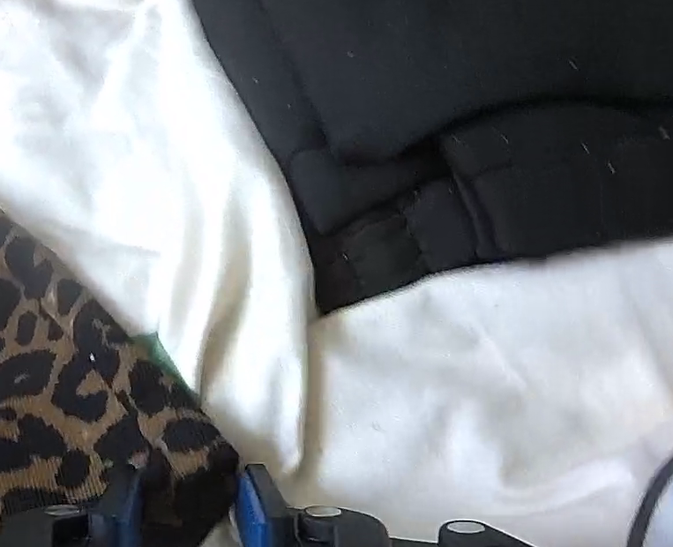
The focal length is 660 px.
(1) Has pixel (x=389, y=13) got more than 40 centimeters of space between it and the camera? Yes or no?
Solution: no
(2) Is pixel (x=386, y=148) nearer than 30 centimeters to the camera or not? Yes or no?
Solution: yes
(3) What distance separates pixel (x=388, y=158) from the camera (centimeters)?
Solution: 18.0 centimeters
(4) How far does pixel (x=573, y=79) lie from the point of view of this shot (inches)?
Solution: 6.6 inches
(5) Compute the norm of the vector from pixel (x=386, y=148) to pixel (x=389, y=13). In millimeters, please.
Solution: 48 millimeters
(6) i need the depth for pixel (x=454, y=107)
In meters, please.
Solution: 0.172 meters
